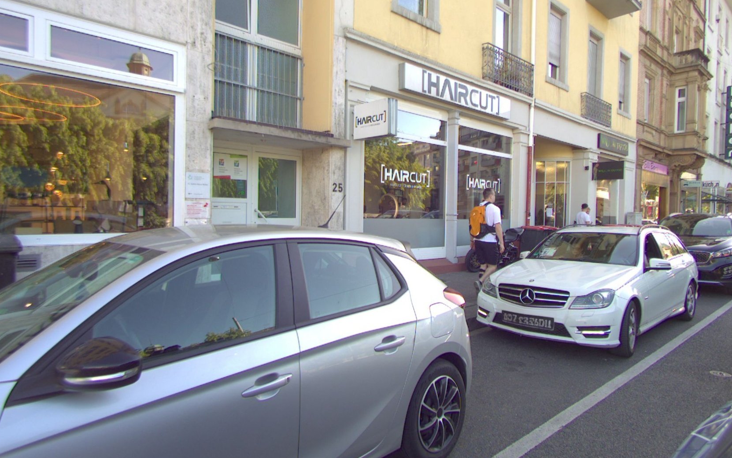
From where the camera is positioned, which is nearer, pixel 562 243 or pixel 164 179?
pixel 164 179

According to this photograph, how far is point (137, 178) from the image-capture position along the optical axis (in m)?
7.94

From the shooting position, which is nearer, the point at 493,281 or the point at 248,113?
the point at 493,281

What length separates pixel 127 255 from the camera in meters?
1.93

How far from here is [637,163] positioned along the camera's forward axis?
1837 cm

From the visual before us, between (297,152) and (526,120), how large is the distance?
7.10 metres

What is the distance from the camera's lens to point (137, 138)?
7.86m

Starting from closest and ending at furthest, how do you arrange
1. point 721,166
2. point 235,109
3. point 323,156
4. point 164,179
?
point 164,179 < point 235,109 < point 323,156 < point 721,166

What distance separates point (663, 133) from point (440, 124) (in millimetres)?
16056

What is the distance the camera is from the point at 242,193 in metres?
7.48

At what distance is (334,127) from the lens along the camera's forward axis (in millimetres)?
7643

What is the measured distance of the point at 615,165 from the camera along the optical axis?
15069mm

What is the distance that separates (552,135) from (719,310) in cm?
723

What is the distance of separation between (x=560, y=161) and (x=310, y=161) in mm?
13163

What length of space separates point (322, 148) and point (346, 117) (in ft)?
2.29

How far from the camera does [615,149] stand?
54.6 feet

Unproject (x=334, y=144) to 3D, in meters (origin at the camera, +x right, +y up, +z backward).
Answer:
(-0.57, 1.43, -7.67)

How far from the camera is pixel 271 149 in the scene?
7825 millimetres

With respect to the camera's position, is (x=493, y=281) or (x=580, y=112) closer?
(x=493, y=281)

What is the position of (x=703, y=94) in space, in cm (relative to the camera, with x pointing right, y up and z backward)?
(1674, 642, -2203)

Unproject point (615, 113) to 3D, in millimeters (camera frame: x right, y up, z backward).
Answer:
(9298, 4174, -16495)

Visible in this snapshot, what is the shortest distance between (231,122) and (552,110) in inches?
411

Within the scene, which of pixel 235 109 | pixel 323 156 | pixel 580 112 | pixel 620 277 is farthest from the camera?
pixel 580 112
